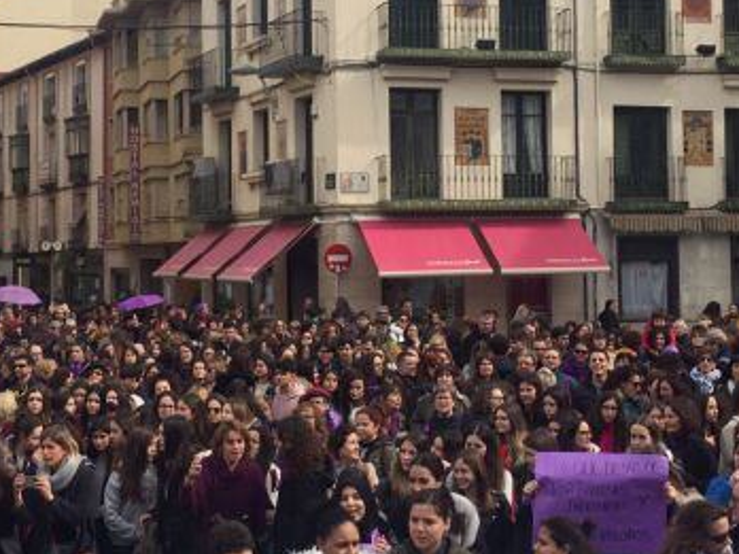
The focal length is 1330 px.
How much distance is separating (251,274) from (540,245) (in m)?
6.41

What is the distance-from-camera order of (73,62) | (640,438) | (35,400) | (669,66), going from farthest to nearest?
(73,62), (669,66), (35,400), (640,438)

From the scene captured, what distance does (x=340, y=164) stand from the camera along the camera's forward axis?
94.1 ft

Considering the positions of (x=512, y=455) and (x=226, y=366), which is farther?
(x=226, y=366)

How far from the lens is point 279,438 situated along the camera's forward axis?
9167 mm

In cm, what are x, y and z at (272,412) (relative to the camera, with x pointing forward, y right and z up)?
(1216, -88, -123)

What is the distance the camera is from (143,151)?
140ft

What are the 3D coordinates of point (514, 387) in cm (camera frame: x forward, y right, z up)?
(1271, 138, -104)

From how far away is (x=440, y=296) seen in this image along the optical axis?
29.3m

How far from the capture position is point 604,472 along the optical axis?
7321 mm

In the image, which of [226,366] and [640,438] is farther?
[226,366]

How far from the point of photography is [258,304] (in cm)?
3284

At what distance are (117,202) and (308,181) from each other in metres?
18.2

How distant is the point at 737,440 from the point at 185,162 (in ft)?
108

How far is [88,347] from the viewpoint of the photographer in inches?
744

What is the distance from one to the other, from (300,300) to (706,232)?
9.62 m

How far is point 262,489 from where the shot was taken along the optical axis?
855cm

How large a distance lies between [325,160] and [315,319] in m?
7.35

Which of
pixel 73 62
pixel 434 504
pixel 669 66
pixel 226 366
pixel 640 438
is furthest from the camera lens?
pixel 73 62

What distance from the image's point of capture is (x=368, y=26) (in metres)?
28.8

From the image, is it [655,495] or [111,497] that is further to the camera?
[111,497]

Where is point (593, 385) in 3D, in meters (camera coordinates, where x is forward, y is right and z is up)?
(13.51, 2.26, -1.08)

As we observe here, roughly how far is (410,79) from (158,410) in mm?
19351
